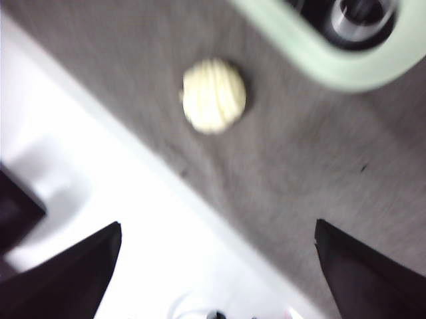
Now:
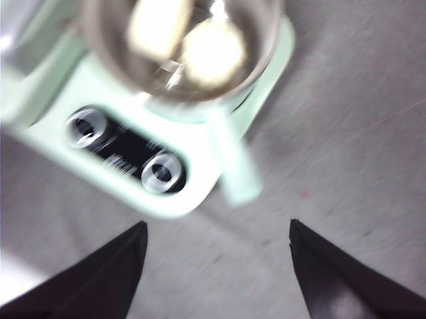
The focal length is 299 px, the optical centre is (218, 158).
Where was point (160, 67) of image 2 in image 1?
out of view
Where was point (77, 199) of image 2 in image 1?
[193, 41]
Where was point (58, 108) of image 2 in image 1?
out of view
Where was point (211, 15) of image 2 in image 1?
out of view
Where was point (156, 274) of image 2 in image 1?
[274, 166]
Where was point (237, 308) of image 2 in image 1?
[367, 234]
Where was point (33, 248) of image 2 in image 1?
[129, 94]
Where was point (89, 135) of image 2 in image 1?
out of view
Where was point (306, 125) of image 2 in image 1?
out of view
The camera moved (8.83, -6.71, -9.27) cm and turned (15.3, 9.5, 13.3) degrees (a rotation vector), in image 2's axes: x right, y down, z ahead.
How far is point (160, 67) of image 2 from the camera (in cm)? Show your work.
Match in image 1: out of view, so can't triangulate
Depth ≈ 26.3 cm
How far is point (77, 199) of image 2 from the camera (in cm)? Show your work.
Match in image 1: (193, 41)
Lens distortion: small
Corrected for the turn = (193, 41) rotated by (-15.3, -9.5, -13.3) degrees = (128, 137)
Shift in y = 137 - 199 = -62 px
Pixels from centre = 137 - 158 = -21 px
Depth = (focal length · move down - pixels from centre · move ahead) / shift = (299 · (-6.71) - (-21) · (-9.27)) / (-62) = (-2006.29 - 194.67) / (-62) = -2200.96 / (-62) = 35.5 cm
